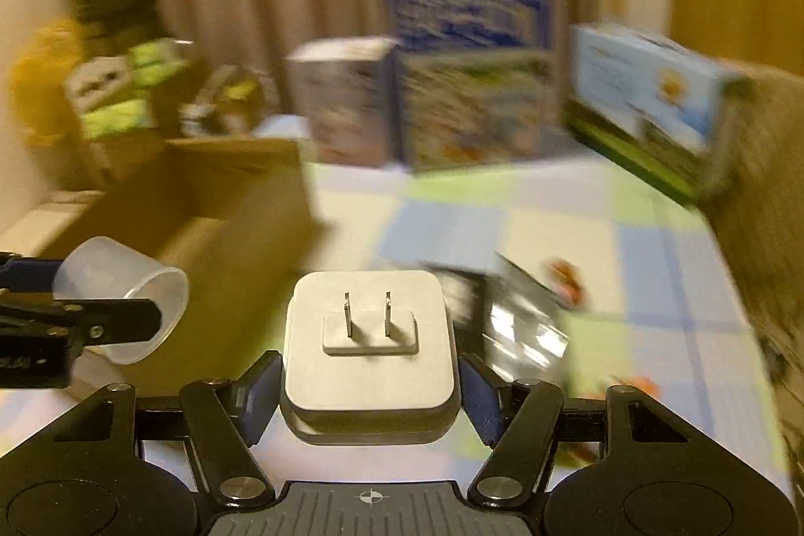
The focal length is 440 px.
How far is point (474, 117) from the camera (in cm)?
59.2
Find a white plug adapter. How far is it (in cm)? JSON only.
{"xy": [369, 349], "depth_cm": 12.8}
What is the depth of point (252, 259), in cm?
41.4
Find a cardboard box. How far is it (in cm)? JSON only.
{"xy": [252, 217], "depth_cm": 40.5}
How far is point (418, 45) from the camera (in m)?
0.524
